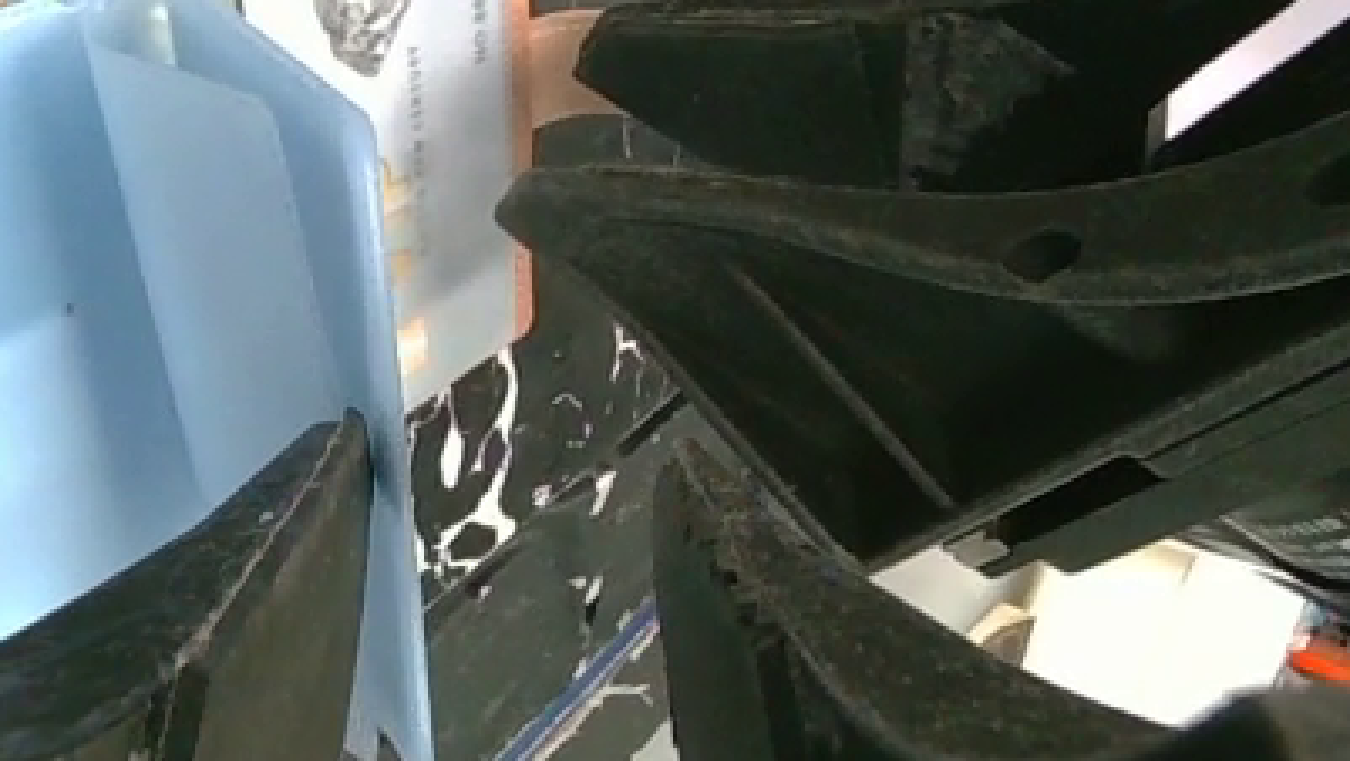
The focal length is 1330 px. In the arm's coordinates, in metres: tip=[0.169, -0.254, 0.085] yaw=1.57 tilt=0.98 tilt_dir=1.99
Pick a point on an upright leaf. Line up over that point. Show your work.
Upright leaf: pixel (311, 378)
Spot straight below the gripper: (161, 293)
Offset right in the image ≈ -0.008 m (measured in the arm's xy plane; from this camera angle, the point appears right of the landing spot)
Offset up in the image ≈ 0.006 m (measured in the arm's xy plane; from this camera angle, the point appears below the landing spot)
Image right, in the arm's axes = (cos(yaw), sin(yaw)) = (cos(1.57), sin(1.57)) = (0.001, 1.000)
Image up, in the arm's axes = (-sin(yaw), cos(yaw)) = (-1.000, 0.001)
Move = offset right * image right + offset up * image up = -0.008 * (0.001, 1.000) + 0.006 * (-1.000, 0.001) = (-0.006, -0.008) m
New position = tip + move = (0.169, -0.254) + (-0.006, -0.008) = (0.163, -0.262) m
Distance to move = sqrt((-0.006)^2 + (-0.008)^2) = 0.010 m
Lined up before the move (within 0.02 m)? 0.010 < 0.02, so yes
